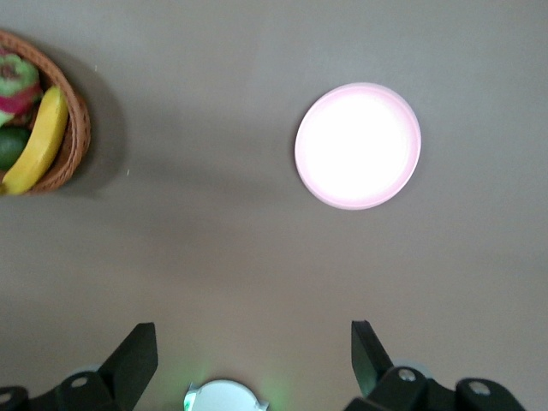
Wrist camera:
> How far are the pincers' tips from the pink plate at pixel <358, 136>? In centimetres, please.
43.1
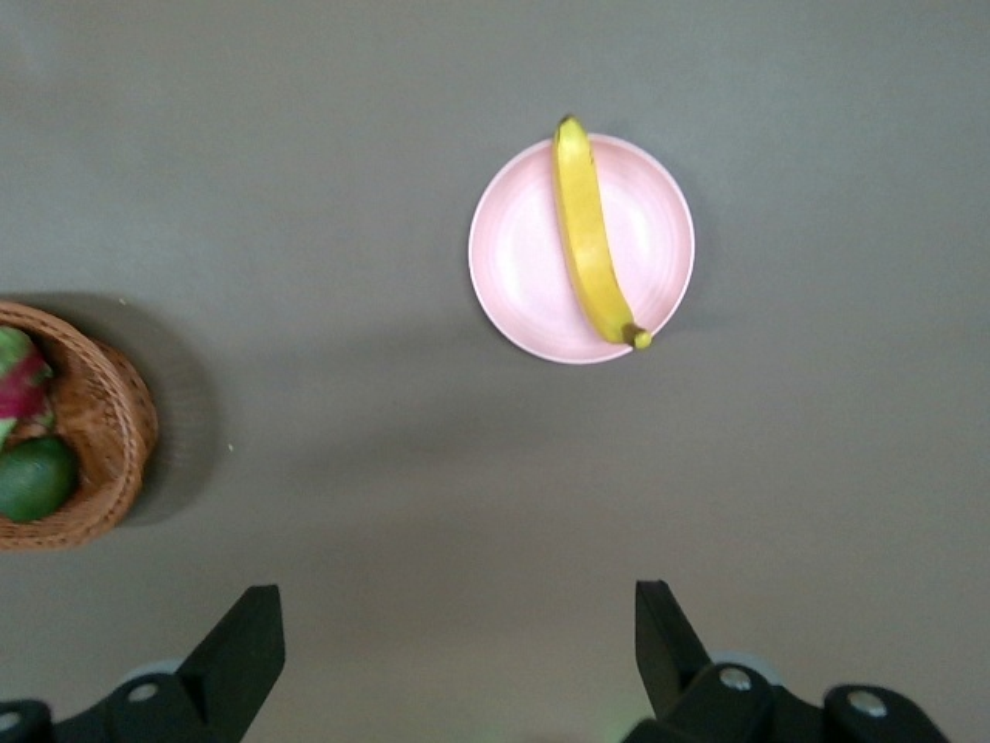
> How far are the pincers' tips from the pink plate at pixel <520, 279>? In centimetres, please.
40.7
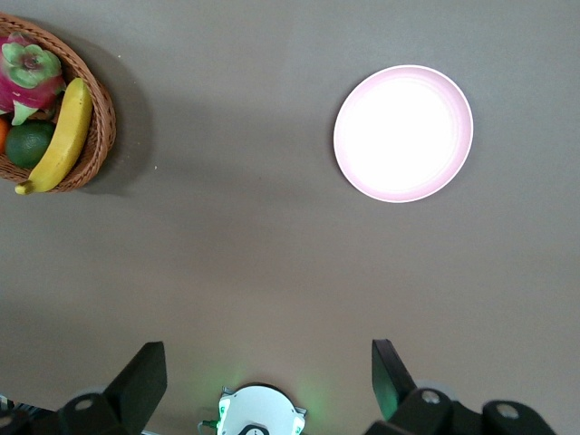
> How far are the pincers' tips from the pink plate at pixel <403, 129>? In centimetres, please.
43.5
